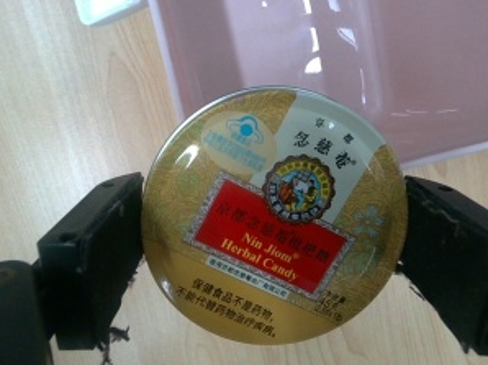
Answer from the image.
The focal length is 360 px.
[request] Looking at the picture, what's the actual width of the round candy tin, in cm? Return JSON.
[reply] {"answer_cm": 6.4}
